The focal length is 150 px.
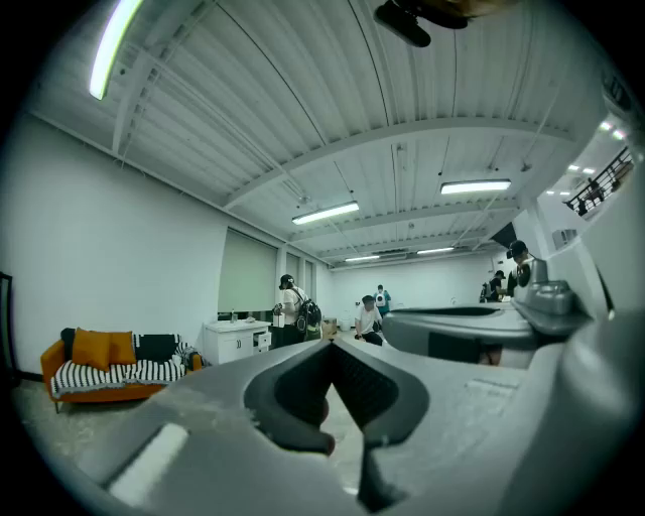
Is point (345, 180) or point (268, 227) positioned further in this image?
point (268, 227)

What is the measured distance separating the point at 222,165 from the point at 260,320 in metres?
2.939

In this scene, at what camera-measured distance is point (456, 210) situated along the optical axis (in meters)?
2.215

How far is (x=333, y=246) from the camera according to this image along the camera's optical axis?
14.633 ft

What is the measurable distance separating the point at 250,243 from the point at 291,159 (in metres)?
1.976

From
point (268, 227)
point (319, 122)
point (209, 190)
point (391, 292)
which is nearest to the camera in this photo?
point (319, 122)

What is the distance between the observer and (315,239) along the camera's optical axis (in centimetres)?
394.6

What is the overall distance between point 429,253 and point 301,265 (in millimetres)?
4012

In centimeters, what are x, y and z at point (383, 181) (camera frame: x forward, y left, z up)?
(198.7, -84.2, 112.8)

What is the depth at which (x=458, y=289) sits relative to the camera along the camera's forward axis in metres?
3.780

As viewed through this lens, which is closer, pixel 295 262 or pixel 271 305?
pixel 271 305

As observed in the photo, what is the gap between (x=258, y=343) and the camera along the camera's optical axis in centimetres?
204.8

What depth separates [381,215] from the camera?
2852mm

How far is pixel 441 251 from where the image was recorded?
408.7 centimetres

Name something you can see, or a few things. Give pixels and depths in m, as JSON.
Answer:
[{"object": "white cabinet", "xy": [238, 337], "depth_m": 1.853}]

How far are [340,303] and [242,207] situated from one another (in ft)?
13.926

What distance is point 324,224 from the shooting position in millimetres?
3254

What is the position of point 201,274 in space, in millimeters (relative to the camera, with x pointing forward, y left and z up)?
(1896, 1853, -226)
